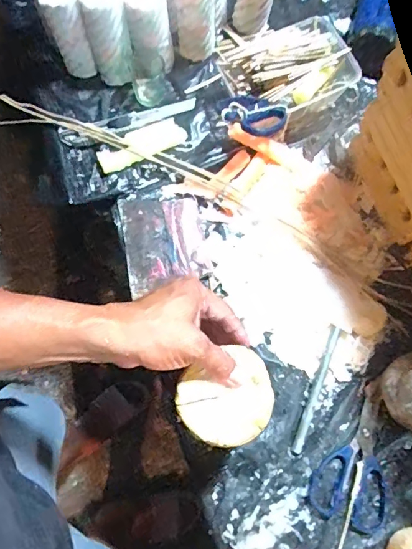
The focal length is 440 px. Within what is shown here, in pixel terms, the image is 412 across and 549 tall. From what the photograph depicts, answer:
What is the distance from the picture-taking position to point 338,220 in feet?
1.87

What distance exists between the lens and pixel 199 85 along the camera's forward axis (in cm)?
64.5

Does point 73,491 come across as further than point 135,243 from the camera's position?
Yes

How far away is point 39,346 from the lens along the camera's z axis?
0.34m

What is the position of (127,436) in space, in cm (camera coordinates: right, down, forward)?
(-21.3, 44.1, 118.7)

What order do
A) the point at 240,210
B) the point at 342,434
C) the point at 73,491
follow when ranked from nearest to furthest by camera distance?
the point at 342,434
the point at 240,210
the point at 73,491

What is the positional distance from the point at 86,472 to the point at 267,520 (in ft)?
2.59

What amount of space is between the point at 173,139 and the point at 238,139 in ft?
0.30

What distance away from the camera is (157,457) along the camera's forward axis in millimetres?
1170

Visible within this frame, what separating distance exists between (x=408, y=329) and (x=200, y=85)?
1.474 ft

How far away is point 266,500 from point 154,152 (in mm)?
468

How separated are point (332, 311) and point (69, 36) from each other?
19.53 inches

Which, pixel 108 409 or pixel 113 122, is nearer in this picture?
pixel 113 122

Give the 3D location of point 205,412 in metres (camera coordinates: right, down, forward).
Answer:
(-0.001, 0.123, 0.389)

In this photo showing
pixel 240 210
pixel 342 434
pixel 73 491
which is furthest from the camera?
pixel 73 491

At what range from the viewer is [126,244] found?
1.885 feet

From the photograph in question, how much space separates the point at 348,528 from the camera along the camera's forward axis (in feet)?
1.66

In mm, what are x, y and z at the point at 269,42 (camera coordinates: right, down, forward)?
(85, -309, 579)

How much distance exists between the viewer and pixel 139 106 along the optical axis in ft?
2.05

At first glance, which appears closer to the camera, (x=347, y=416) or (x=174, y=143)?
(x=347, y=416)

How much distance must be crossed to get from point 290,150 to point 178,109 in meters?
0.17

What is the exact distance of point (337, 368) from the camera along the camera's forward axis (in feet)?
1.80

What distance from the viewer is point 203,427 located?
1.260 feet
